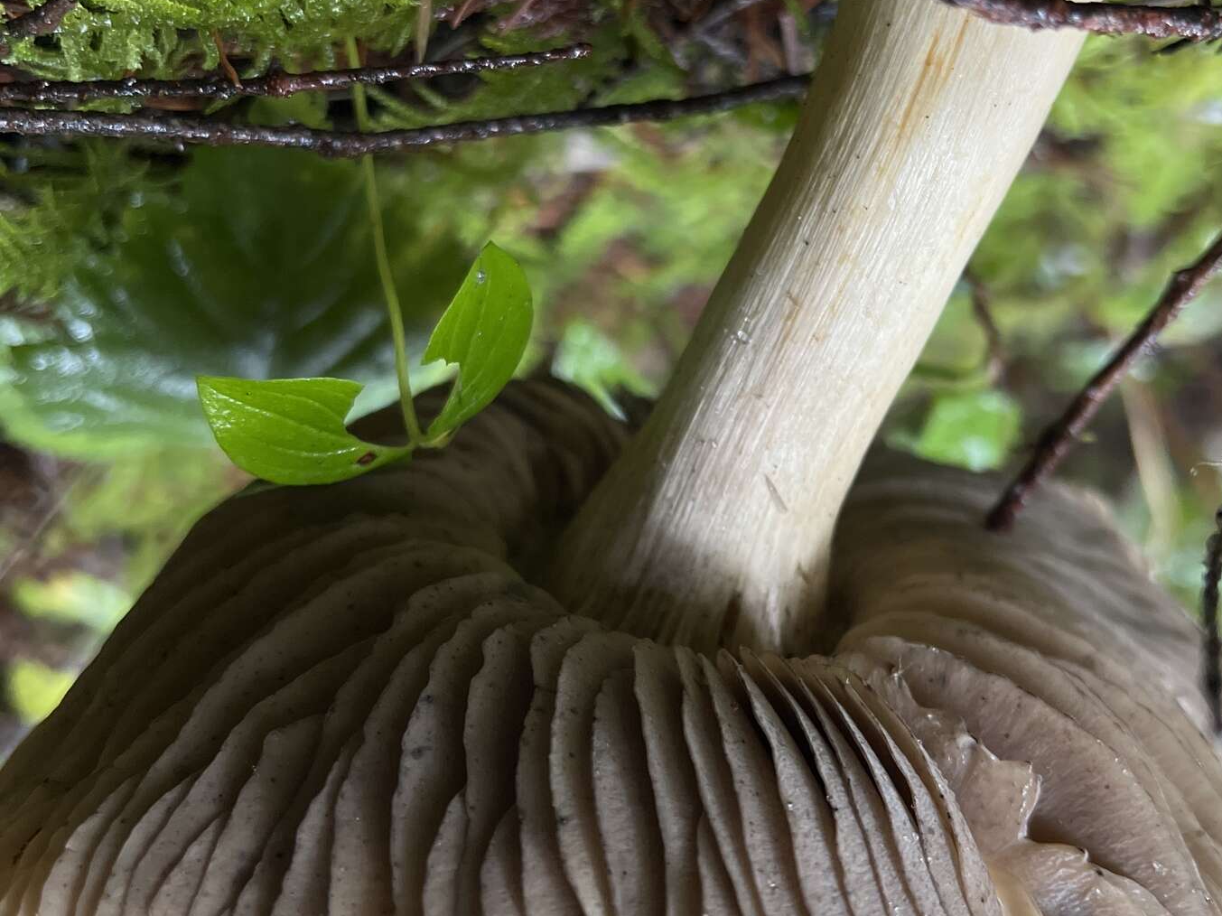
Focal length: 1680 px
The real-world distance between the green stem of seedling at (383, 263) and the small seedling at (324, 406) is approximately 1.9 cm.
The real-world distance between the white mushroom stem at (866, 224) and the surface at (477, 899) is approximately 5.1 cm.
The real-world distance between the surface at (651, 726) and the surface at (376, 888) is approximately 1.9 cm.
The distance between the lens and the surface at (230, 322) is 14.8 cm.
